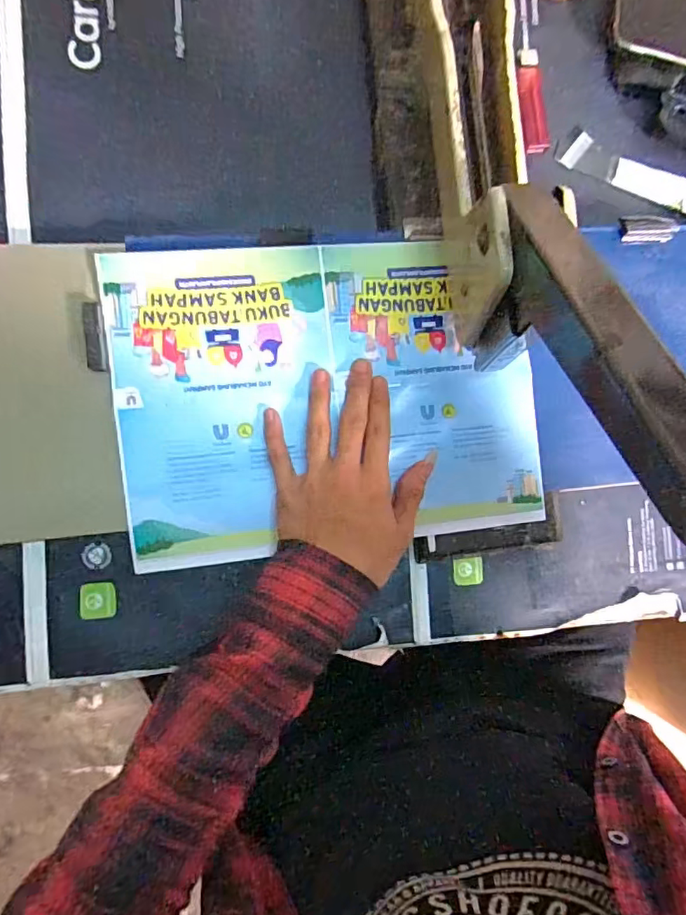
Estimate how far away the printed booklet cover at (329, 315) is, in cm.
40.2
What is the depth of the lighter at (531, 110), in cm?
45.7
